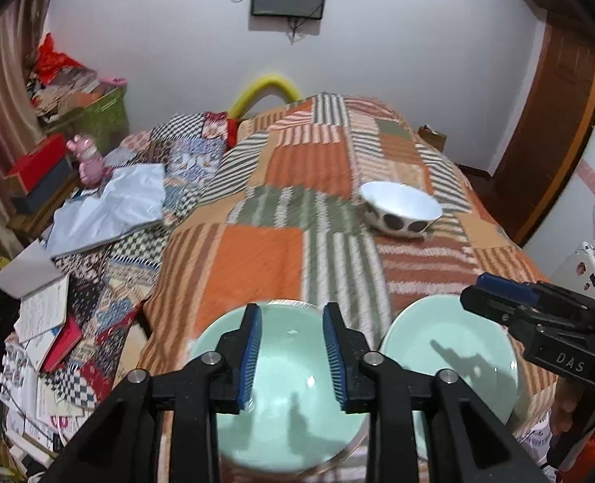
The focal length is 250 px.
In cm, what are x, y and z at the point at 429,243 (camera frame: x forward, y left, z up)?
(36.1, -20.9, -0.2)

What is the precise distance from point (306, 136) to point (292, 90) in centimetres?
102.7

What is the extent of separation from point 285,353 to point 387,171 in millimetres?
462

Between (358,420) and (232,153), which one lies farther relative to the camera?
(232,153)

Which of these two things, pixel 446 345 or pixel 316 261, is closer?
pixel 446 345

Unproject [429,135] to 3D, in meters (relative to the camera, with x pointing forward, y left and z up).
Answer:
(1.373, -0.855, 0.690)

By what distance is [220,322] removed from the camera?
209mm

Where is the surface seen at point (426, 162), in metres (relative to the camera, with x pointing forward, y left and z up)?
(0.576, -0.337, 0.207)

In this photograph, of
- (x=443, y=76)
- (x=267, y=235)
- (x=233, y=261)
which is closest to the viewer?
(x=233, y=261)

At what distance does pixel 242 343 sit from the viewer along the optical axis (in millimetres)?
85

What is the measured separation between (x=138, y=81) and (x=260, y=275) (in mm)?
1683

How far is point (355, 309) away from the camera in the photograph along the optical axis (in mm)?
272

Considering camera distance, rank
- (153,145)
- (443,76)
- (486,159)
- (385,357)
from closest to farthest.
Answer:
(385,357)
(153,145)
(443,76)
(486,159)

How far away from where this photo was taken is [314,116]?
66.9 cm

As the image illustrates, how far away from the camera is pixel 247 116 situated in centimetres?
146.9

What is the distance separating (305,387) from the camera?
207mm

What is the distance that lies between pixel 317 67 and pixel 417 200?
132.3 centimetres

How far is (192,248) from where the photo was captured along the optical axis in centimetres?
32.0

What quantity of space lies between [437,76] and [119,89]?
7.006ft

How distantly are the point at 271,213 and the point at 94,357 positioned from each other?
418 millimetres

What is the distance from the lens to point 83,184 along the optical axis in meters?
0.659

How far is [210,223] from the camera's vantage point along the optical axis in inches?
14.07

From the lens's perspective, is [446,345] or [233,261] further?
[233,261]
